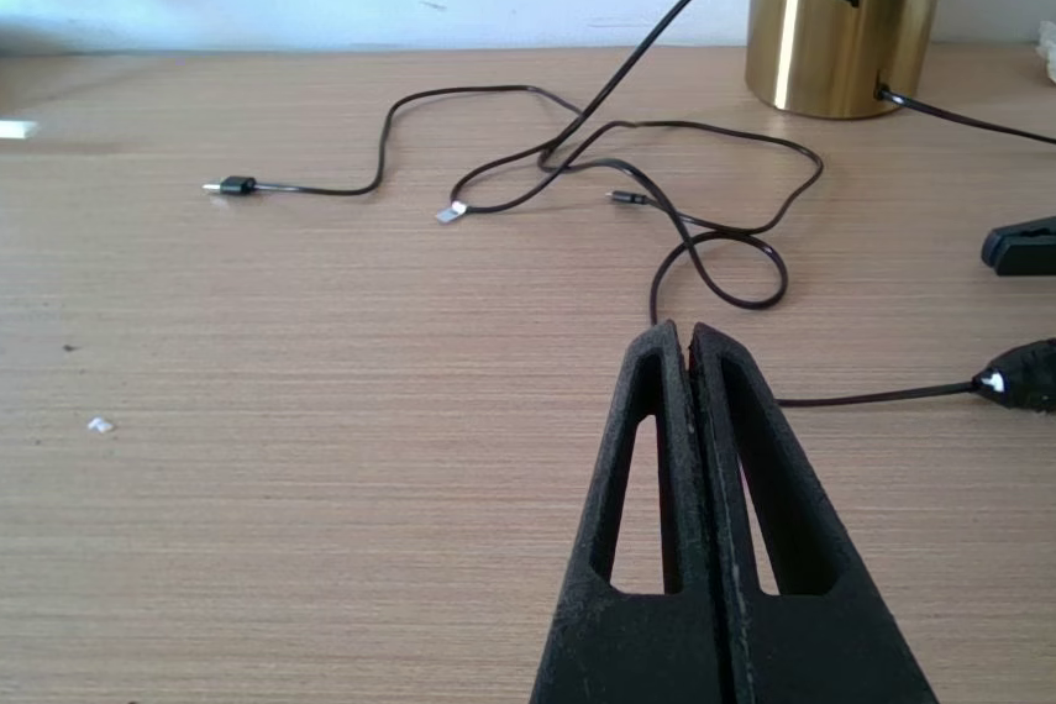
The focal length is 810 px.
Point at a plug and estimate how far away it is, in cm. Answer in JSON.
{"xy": [1035, 378], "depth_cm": 35.3}
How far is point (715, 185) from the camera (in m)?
0.479
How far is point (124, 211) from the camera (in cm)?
47.3
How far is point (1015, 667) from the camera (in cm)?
27.9
